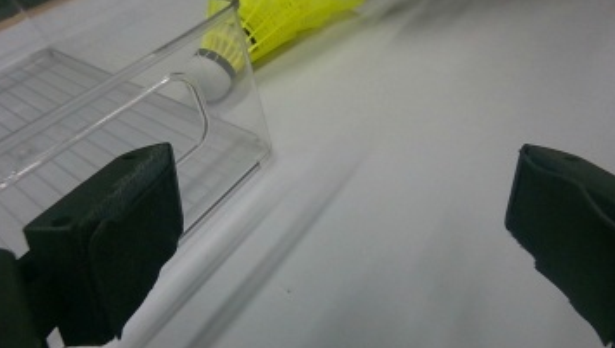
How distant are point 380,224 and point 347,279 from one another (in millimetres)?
29

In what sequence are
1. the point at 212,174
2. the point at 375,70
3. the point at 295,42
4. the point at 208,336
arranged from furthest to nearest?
the point at 295,42, the point at 375,70, the point at 212,174, the point at 208,336

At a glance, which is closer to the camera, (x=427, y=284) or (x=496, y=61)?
(x=427, y=284)

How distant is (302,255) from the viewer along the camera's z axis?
0.152m

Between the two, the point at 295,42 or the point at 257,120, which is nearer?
the point at 257,120

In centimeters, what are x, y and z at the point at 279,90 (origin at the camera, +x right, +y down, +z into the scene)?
(-1.8, -5.3, 24.2)

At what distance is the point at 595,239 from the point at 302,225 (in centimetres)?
11.1

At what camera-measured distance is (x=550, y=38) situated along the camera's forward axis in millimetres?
246

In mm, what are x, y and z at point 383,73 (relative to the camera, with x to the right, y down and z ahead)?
(49, -65, 241)

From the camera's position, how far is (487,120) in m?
0.196

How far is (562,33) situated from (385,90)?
0.444ft

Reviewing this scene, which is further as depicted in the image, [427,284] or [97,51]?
[97,51]

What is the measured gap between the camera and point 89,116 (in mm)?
108

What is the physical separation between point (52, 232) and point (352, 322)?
0.323 ft

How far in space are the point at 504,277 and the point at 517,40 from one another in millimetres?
188

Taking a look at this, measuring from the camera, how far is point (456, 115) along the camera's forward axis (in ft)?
0.663

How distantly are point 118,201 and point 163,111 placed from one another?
73 mm

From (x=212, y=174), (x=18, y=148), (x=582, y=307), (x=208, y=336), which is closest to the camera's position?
(x=582, y=307)

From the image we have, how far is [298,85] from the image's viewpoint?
244 millimetres

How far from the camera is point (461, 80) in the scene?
225 mm

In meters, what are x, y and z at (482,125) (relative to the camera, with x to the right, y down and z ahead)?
(0.092, -0.025, 0.194)

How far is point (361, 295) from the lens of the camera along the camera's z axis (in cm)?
13.7

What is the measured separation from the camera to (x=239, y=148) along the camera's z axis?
17.3cm
